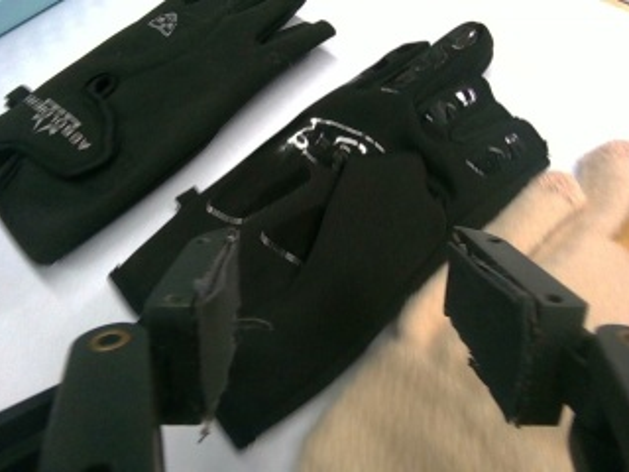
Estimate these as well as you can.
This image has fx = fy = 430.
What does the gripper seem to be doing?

It seems to be reaching down to pick up a glove from the white surface.

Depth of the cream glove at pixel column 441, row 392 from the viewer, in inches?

5.1

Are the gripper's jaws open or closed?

The gripper's jaws are open, with a wide gap between them.

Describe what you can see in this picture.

Two black gloves with pale printed markings lie on a white surface, and a fuzzy cream item that looks like a glove is at the right. The dark jaws of a gripper reach in from the bottom, on either side of the middle black glove.

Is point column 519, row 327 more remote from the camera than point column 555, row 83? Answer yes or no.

no

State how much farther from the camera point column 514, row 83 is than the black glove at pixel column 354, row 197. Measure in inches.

2.1

